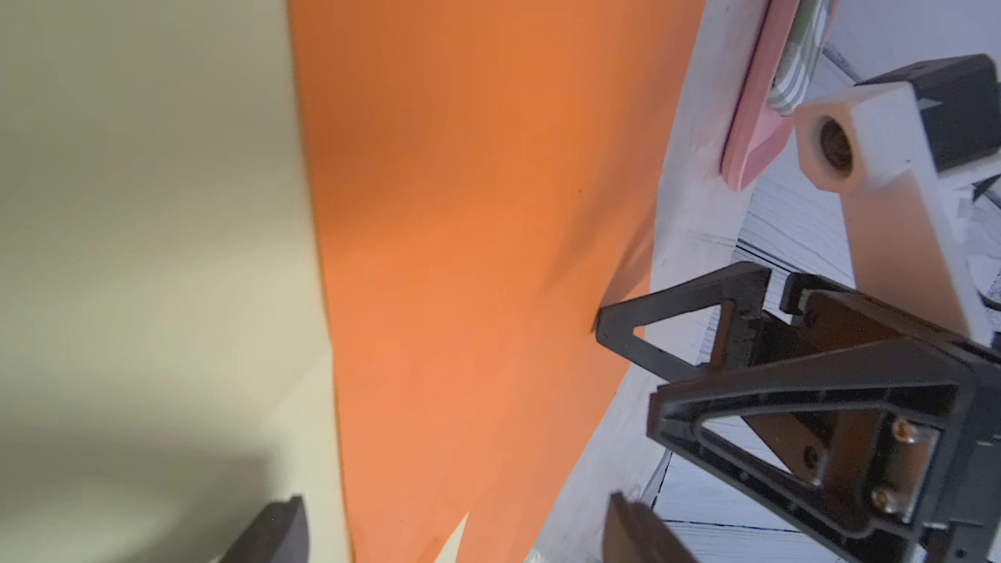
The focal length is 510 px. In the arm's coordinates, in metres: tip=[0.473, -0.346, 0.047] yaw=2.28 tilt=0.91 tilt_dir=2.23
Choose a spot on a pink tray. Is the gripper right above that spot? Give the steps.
Pink tray: at (753, 124)
Where the gripper would land: (350, 442)
Gap right in the picture ≈ 0.308 m
Gap up in the picture ≈ -0.014 m (as if seen from straight overhead; perspective puts the point's pixel above the landing spot)
Picture right, in the arm's axes = (cos(yaw), sin(yaw)) = (cos(2.28), sin(2.28)) = (-0.651, 0.759)
Picture up, in the arm's axes = (-sin(yaw), cos(yaw)) = (-0.759, -0.651)
Move = gap right × picture right + gap up × picture up = 0.308 × (-0.651, 0.759) + (-0.014) × (-0.759, -0.651) = (-0.190, 0.243) m
New position = tip + move = (0.473, -0.346) + (-0.190, 0.243) = (0.283, -0.103) m
Length of the move = √((-0.190)² + 0.243²) = 0.308 m
Lined up (within 0.02 m)? 0.308 ≥ 0.02, so no
